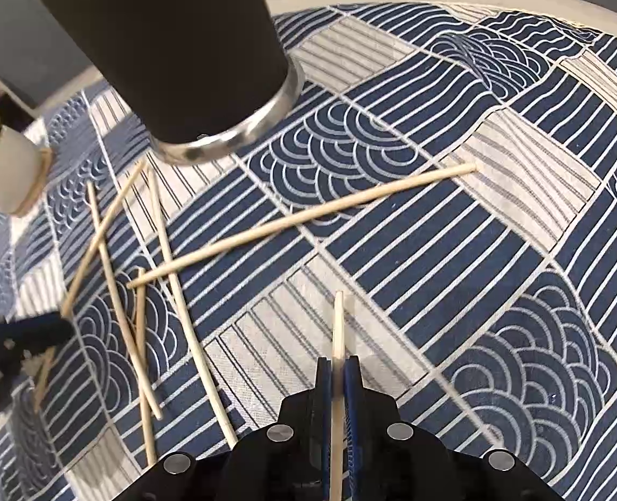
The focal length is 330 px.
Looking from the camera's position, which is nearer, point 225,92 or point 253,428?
point 253,428

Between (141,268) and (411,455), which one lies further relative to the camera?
(141,268)

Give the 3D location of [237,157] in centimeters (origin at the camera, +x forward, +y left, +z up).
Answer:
(18.7, 4.2, 5.5)

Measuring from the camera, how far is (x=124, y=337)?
15.4 cm

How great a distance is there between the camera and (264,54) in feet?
0.54

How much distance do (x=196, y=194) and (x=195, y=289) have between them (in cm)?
5.8

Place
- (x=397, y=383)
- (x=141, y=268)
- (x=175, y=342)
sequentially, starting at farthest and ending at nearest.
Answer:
(x=141, y=268), (x=175, y=342), (x=397, y=383)

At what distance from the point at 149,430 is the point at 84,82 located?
0.49m

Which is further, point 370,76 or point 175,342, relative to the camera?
point 370,76

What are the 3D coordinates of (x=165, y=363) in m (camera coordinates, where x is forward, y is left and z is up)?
(0.148, 0.072, -0.054)

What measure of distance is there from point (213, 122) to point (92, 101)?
9.24 inches

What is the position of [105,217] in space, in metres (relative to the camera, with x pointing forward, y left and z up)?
(0.195, 0.138, 0.026)

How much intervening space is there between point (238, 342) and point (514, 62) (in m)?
0.25

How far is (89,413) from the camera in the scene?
0.15 metres

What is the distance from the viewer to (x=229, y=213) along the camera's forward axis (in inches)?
6.78

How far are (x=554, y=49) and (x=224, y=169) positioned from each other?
0.26m

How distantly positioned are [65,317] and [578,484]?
30.3cm

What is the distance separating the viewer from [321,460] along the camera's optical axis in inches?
2.47

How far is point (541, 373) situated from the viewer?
0.350 ft

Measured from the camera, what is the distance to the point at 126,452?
0.13 m

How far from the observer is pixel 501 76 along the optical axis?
0.17m

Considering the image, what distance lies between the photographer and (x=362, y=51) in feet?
0.67

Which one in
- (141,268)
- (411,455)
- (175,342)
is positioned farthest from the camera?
(141,268)
